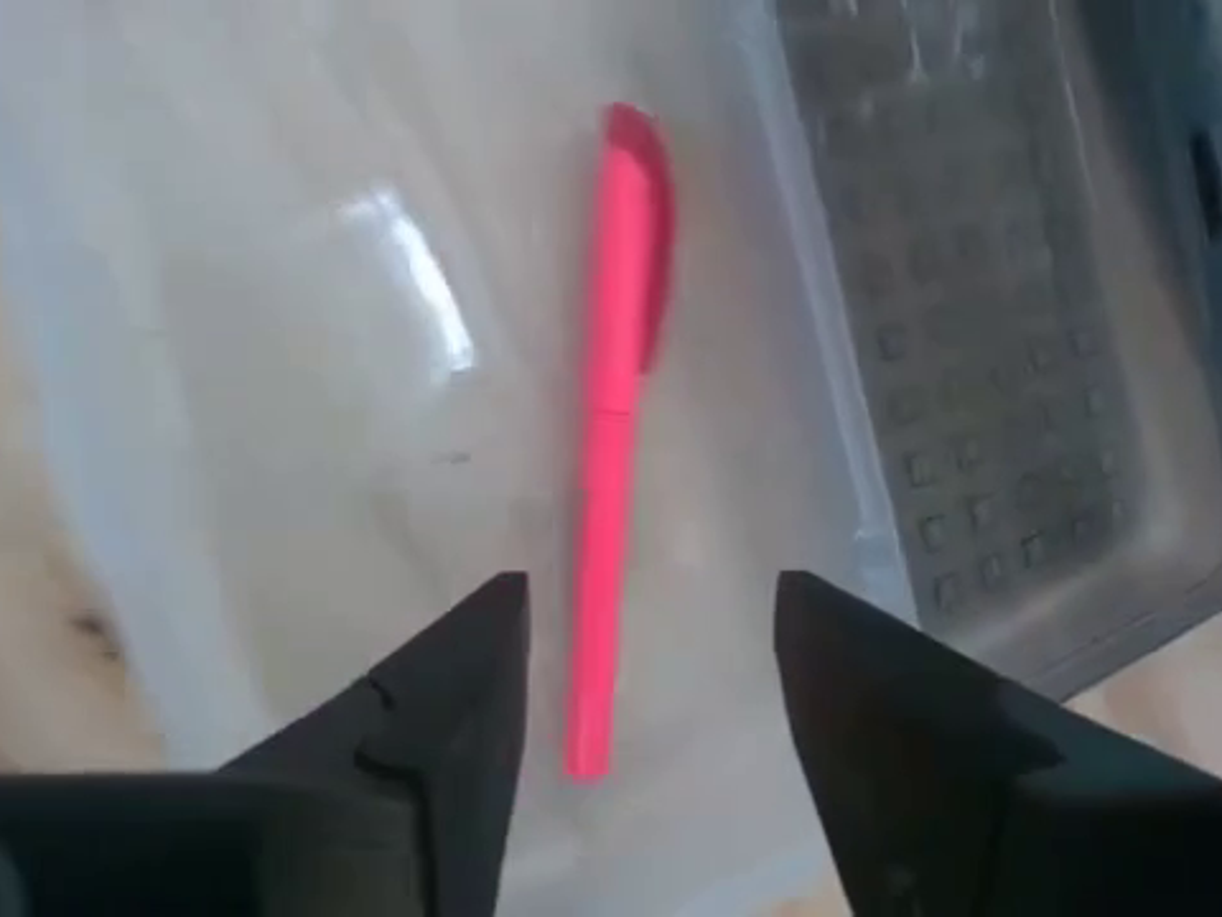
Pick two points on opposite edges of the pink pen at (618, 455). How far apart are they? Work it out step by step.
Real size: about 13.8 cm
Edge pixels: (597, 777), (642, 113)
Apparent size = sqrt((642 - 597)^2 + (777 - 113)^2) = 666 px
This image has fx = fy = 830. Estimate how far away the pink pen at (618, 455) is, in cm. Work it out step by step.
Distance from the camera = focal length * real size / apparent size = 830 * 13.8 / 666 = 17.2 cm
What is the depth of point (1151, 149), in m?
0.227
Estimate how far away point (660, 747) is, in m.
0.180
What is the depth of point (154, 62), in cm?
14.7
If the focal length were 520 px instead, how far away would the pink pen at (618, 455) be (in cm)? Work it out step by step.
Distance from the camera = focal length * real size / apparent size = 520 * 13.8 / 666 = 10.8 cm
